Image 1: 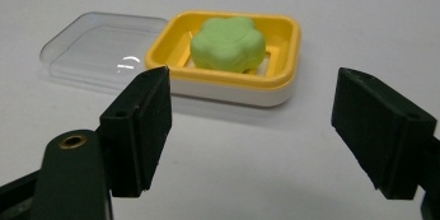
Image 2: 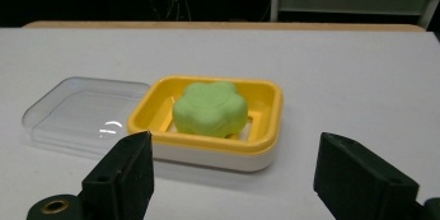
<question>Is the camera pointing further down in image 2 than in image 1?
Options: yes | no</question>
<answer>no</answer>
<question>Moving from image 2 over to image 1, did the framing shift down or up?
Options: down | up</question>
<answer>down</answer>
